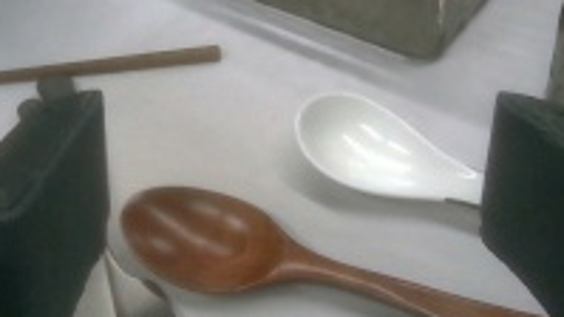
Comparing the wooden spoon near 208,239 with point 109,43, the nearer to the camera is the wooden spoon near 208,239.
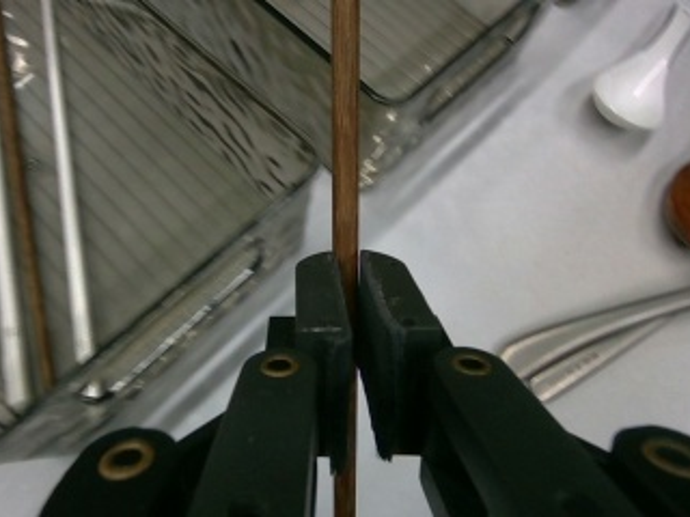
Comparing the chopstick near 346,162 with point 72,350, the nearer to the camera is the chopstick near 346,162.
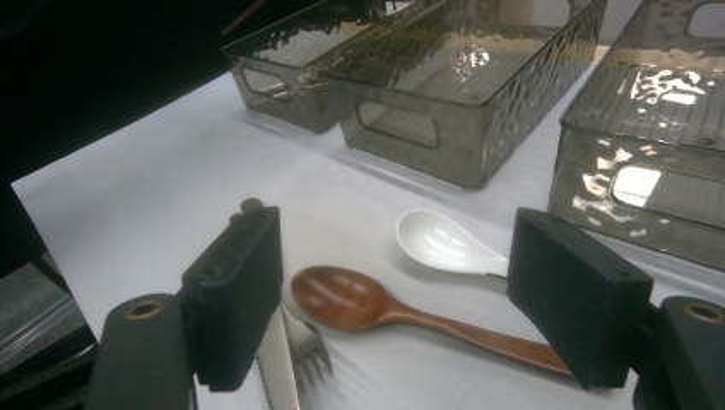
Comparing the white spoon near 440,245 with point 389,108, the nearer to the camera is the white spoon near 440,245.
